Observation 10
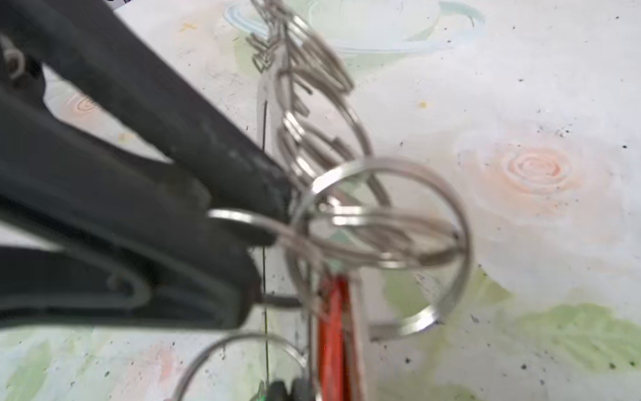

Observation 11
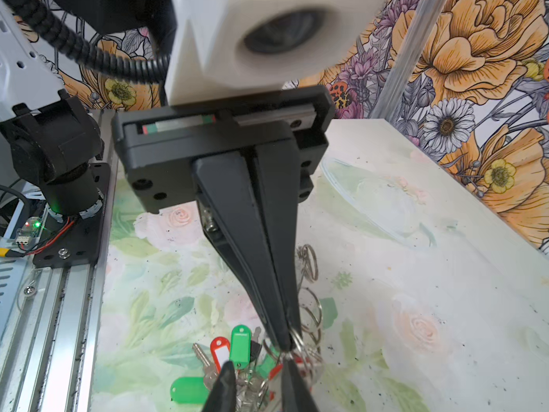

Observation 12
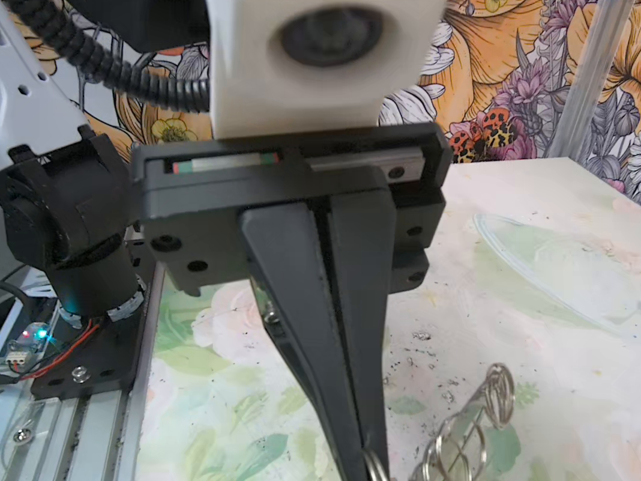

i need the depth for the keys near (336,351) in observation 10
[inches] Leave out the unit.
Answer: 3.4
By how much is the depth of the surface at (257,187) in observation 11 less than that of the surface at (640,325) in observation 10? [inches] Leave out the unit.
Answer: 3.2
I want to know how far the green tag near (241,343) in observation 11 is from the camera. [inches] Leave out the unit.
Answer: 10.9
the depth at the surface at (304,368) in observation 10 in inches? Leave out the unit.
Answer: 3.8
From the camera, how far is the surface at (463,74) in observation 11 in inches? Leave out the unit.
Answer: 25.6
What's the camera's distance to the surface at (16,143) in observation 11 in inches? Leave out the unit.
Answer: 10.5
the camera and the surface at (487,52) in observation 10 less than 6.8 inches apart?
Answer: no
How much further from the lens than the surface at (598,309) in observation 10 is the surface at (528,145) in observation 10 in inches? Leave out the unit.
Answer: 2.6
